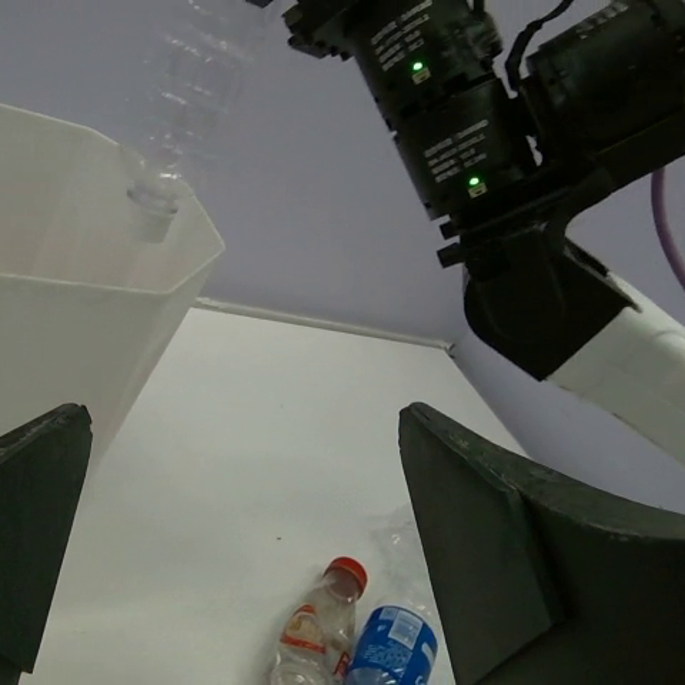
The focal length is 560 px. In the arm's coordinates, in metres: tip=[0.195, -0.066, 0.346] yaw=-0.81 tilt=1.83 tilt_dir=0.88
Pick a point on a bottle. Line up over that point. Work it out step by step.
Bottle: at (314, 642)
Spot straight below the gripper: below the picture
Error right in the picture ~ 0.176 m
Error up in the picture ~ 0.115 m
Picture right, in the arm's axes = (cos(yaw), sin(yaw)) = (cos(-0.81), sin(-0.81)) = (0.689, -0.724)
Picture up, in the arm's axes = (-sin(yaw), cos(yaw)) = (0.724, 0.689)
Move = error right * picture right + error up * picture up = 0.176 * (0.689, -0.724) + 0.115 * (0.724, 0.689) = (0.205, -0.048) m
Target = tip + move = (0.195, -0.066) + (0.205, -0.048) = (0.400, -0.114) m
Length of the move = sqrt(0.205**2 + (-0.048)**2) = 0.211 m
Already lined up (within 0.02 m)? 0.211 >= 0.02, so no
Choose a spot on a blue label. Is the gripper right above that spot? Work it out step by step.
Blue label: at (397, 645)
Spot straight below the gripper: below the picture
Error right in the picture ~ 0.249 m
Error up in the picture ~ 0.124 m
Picture right, in the arm's axes = (cos(yaw), sin(yaw)) = (cos(-0.81), sin(-0.81)) = (0.689, -0.724)
Picture up, in the arm's axes = (-sin(yaw), cos(yaw)) = (0.724, 0.689)
Move = error right * picture right + error up * picture up = 0.249 * (0.689, -0.724) + 0.124 * (0.724, 0.689) = (0.261, -0.095) m
Target = tip + move = (0.195, -0.066) + (0.261, -0.095) = (0.456, -0.161) m
Length of the move = sqrt(0.261**2 + (-0.095)**2) = 0.278 m
Lined up (within 0.02 m)? 0.278 >= 0.02, so no
